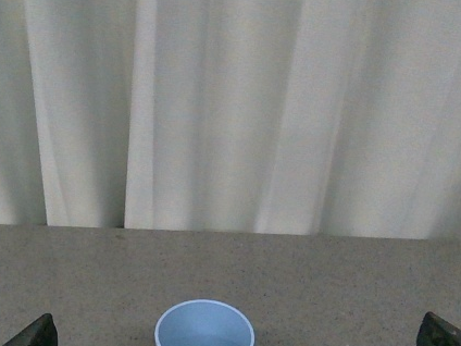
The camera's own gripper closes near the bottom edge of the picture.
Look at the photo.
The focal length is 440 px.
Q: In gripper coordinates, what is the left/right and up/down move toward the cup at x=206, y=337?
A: right 0.2 inches and down 8.0 inches
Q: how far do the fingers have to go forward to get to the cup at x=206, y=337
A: roughly 8.5 inches
